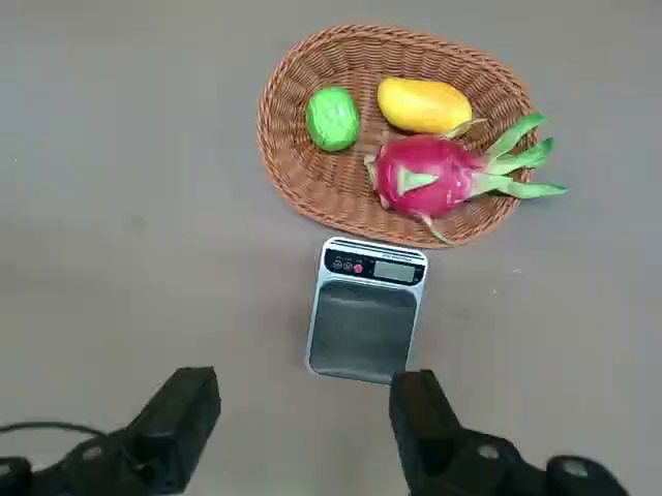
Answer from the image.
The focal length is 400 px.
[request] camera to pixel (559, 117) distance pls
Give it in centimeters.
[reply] Estimated at 53.5 cm.
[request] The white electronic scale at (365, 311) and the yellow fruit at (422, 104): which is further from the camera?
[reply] The white electronic scale sits farther back.
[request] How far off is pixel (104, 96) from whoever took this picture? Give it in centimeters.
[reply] Maybe 55.6 cm.
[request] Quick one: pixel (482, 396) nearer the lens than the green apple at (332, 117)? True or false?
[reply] false
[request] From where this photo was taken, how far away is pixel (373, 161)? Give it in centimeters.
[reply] I'd estimate 49.2 cm.
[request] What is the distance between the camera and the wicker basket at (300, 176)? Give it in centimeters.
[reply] That's 54.2 cm.
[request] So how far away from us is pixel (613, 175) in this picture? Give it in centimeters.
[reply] Estimated at 54.4 cm.
